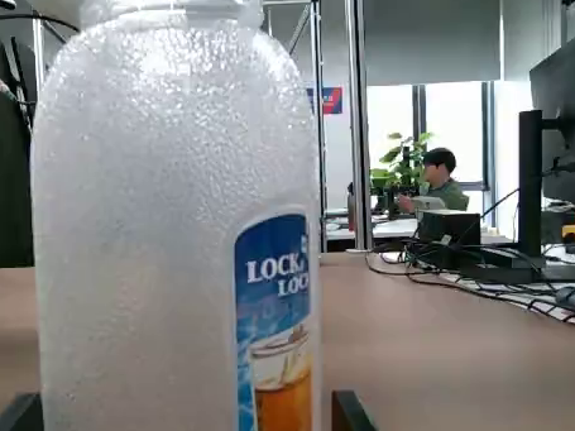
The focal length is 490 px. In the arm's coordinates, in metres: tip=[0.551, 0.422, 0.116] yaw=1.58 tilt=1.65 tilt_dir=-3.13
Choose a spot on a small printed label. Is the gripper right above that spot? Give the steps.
Small printed label: at (272, 250)
Where the gripper would land: below the image
Offset right in the image: about 0.024 m
Offset up in the image: about -0.029 m (measured in the arm's xy plane; from this camera angle, the point appears above the landing spot)
Image right, in the arm's axes = (cos(yaw), sin(yaw)) = (cos(1.58), sin(1.58)) = (-0.009, 1.000)
Image up, in the arm's axes = (-sin(yaw), cos(yaw)) = (-1.000, -0.009)
Move = offset right * image right + offset up * image up = 0.024 * (-0.009, 1.000) + (-0.029) * (-1.000, -0.009) = (0.029, 0.024) m
Target = tip + move = (0.551, 0.422) + (0.029, 0.024) = (0.580, 0.446) m
Length of the move = sqrt(0.029^2 + 0.024^2) = 0.038 m
Lined up (within 0.02 m)? 0.038 >= 0.02, so no
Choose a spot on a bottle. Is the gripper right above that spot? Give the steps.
Bottle: at (176, 156)
Where the gripper would land: below the image
Offset right in the image: about 0.001 m
Offset up in the image: about -0.037 m (measured in the arm's xy plane; from this camera angle, the point appears above the landing spot)
Image right, in the arm's axes = (cos(yaw), sin(yaw)) = (cos(1.58), sin(1.58)) = (-0.009, 1.000)
Image up, in the arm's axes = (-sin(yaw), cos(yaw)) = (-1.000, -0.009)
Move = offset right * image right + offset up * image up = 0.001 * (-0.009, 1.000) + (-0.037) * (-1.000, -0.009) = (0.037, 0.001) m
Target = tip + move = (0.551, 0.422) + (0.037, 0.001) = (0.588, 0.423) m
Length of the move = sqrt(0.037^2 + 0.001^2) = 0.037 m
Lined up (within 0.02 m)? 0.037 >= 0.02, so no
